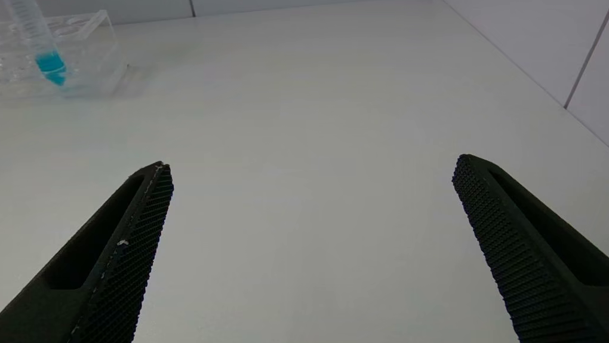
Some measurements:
Input: distance from the spot at [473, 273] to the spot at [58, 132]? (in centimetres) Number only.
Output: 43.1
Input: distance from the spot at [137, 256] to the spot at [387, 138]? (in centimetres) Number only.
Output: 32.3
Input: distance from the spot at [290, 71] to the spot at [52, 109]? (in centimetres) Number only.
Output: 29.7
Input: How far away does the spot at [387, 138] sit from the point where this was shot? (in centimetres) Number only.
Output: 38.6
Input: Find the depth of the spot at [52, 109]. (in centimetres) Number only.
Output: 45.7
Input: Which object has the greater depth, the spot at [58, 132] or the spot at [137, 256]?
Output: spot at [58, 132]
Input: How far away does the spot at [290, 71] sit from the point where this was shot? (in centimetres) Number only.
Output: 50.6
Input: Give me the range from the camera to the spot at [473, 273]. (in centimetres) Number only.
Output: 26.9
